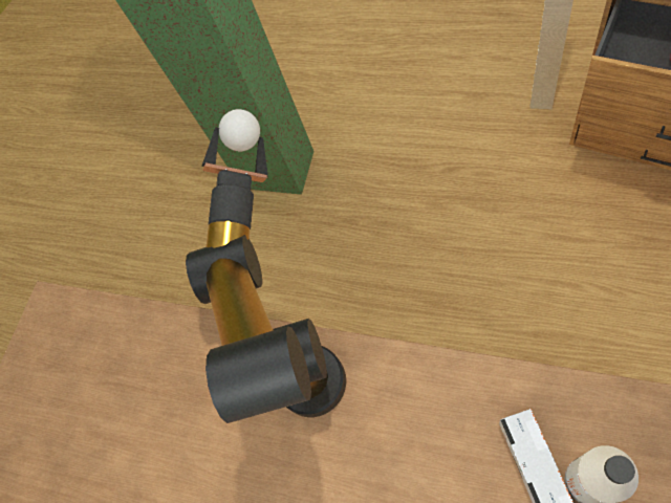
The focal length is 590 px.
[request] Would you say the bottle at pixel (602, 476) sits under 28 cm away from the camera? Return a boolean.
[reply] false
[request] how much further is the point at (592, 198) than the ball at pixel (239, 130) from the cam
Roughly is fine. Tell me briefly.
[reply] About 92 cm.
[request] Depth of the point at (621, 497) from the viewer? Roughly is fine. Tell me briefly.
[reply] Looks like 69 cm.
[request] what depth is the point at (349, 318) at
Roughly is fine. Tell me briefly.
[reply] Close to 189 cm.
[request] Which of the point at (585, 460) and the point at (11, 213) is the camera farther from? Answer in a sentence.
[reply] I'd go with the point at (11, 213).
